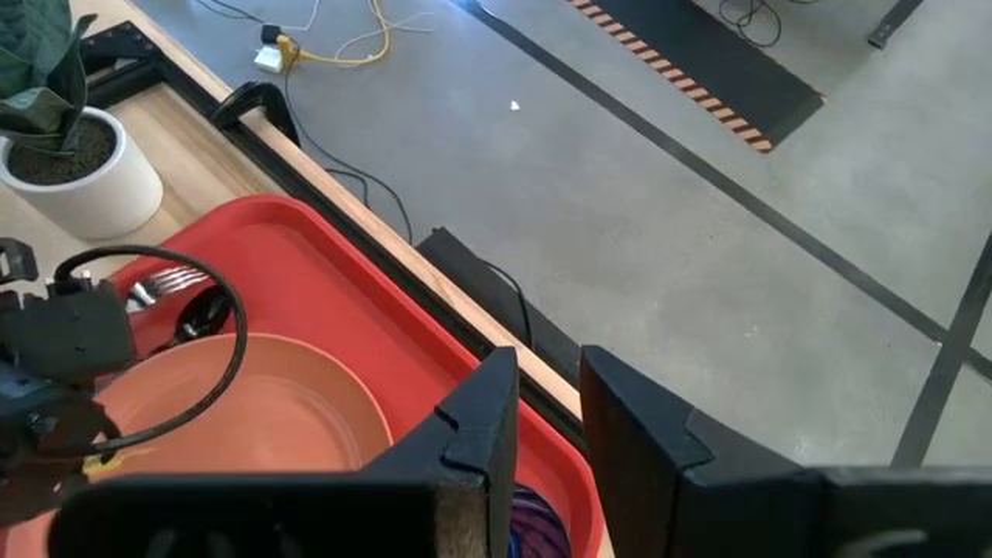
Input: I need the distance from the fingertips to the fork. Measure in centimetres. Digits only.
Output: 44.9
